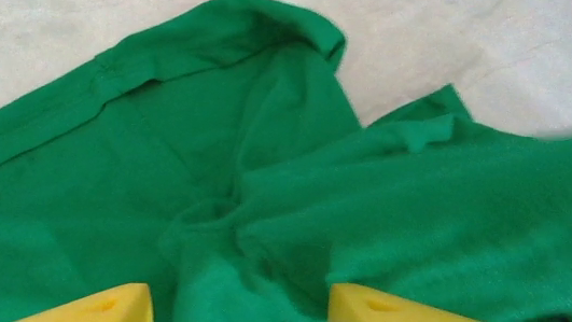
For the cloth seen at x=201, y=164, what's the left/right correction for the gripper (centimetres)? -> Left: 2.3 cm.
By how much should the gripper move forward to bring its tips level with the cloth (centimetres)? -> About 16.9 cm.
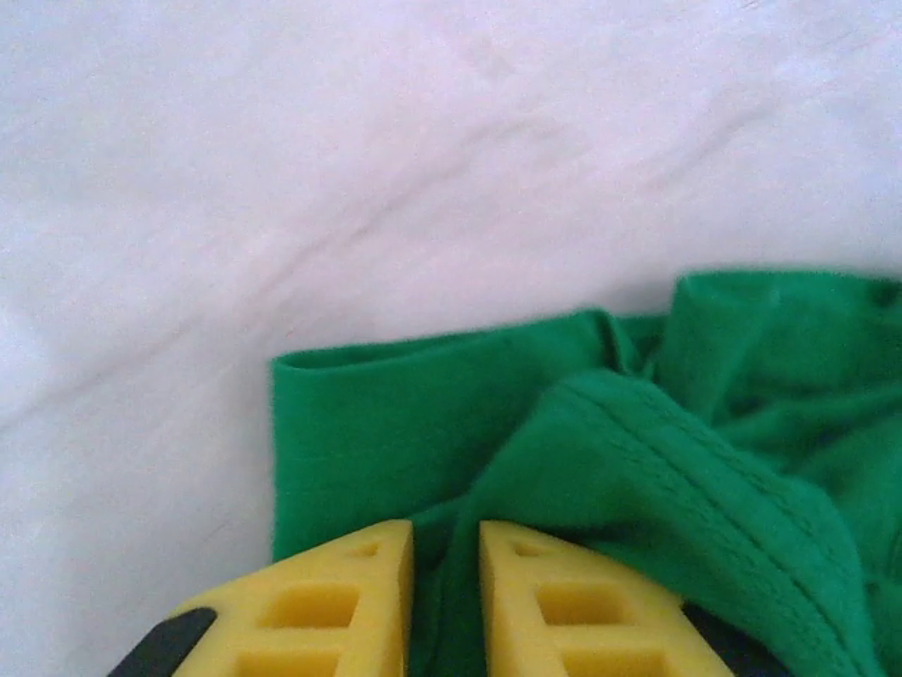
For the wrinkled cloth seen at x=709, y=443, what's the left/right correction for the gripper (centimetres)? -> Right: 3.6 cm.
